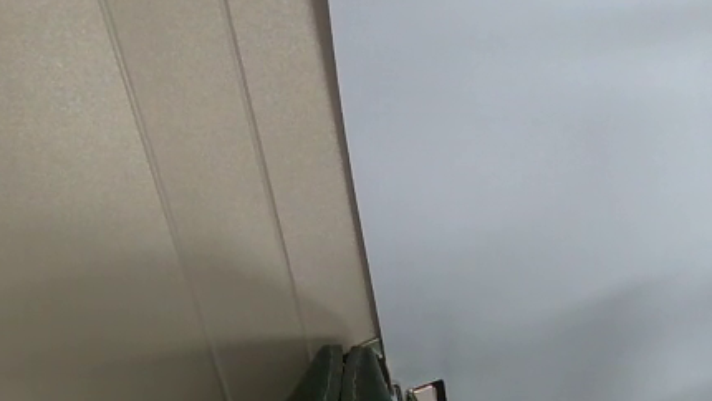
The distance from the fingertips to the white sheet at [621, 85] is 10 centimetres.
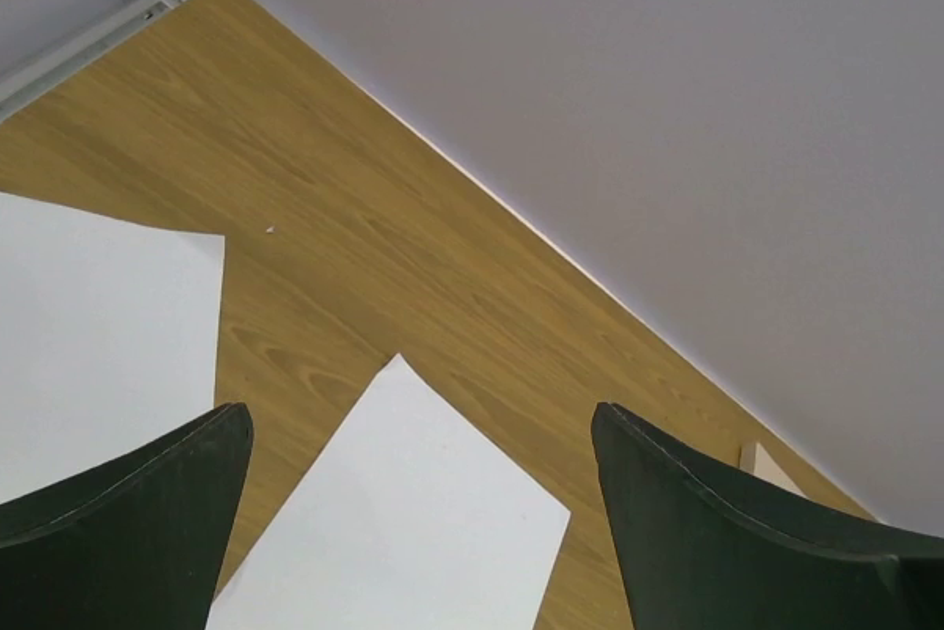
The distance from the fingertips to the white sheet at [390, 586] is 30 centimetres.
